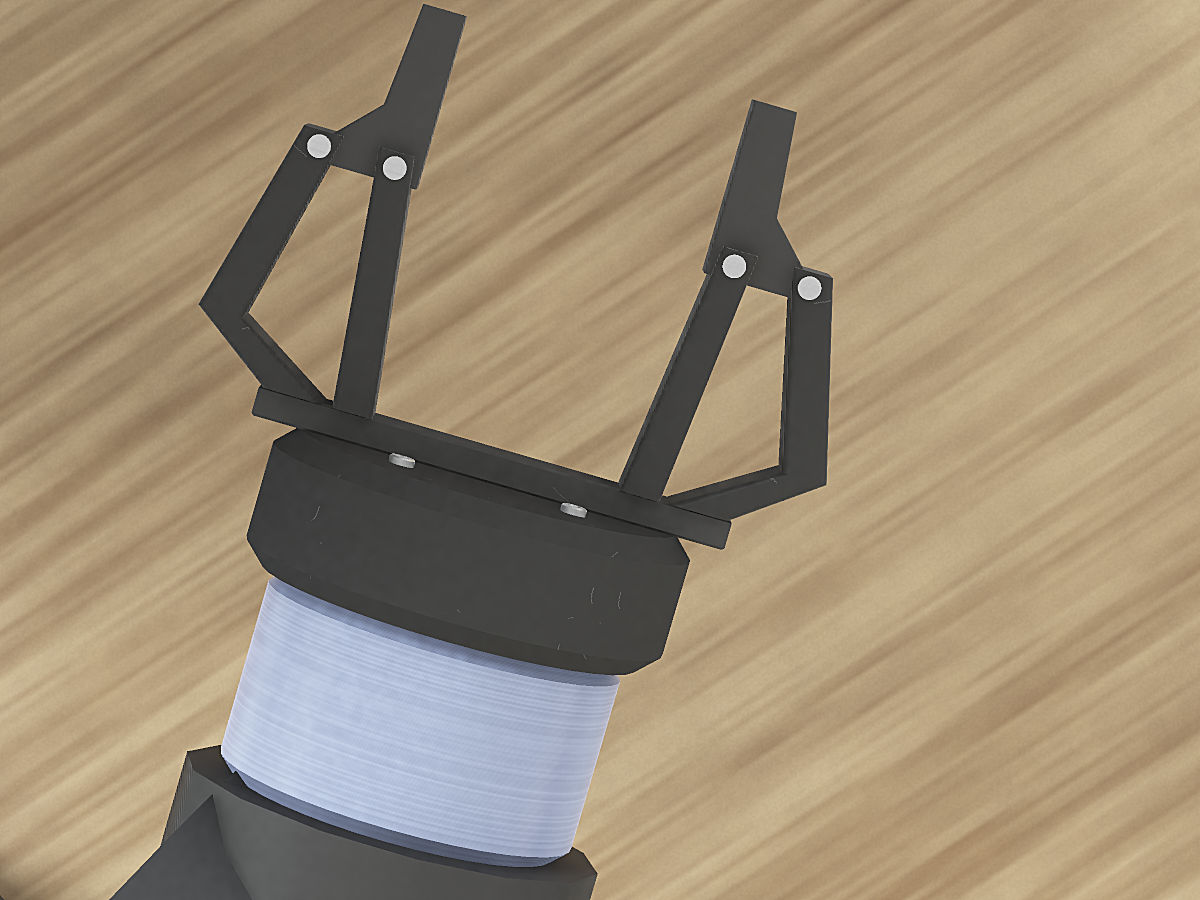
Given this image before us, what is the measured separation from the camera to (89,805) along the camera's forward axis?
3.902 feet

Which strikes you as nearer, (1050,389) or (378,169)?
(378,169)

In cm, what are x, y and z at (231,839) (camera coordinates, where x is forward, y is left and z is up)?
(86.7, 7.0, -7.4)

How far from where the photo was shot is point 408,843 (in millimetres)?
865

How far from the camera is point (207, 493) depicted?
1191mm

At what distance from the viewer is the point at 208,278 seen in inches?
46.91

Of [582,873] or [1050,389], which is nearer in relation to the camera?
[582,873]

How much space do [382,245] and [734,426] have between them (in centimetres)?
32.3

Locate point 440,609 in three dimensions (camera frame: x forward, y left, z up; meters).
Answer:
(0.852, 0.030, -0.030)

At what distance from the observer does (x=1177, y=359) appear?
118.8 cm

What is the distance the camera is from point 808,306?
880 mm

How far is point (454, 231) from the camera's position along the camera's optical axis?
1.191m

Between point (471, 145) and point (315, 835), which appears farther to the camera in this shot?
point (471, 145)

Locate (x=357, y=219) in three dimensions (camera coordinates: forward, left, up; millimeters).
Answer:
(1191, 63, 60)

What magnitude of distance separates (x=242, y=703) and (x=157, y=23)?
1.151ft

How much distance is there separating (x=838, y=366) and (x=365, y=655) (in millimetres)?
349

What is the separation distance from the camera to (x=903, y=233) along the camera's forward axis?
3.903ft

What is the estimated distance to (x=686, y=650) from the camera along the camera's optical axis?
46.79 inches

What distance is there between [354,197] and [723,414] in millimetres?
111

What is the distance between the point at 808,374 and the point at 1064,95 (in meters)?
0.328

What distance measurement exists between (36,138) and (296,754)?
0.365m
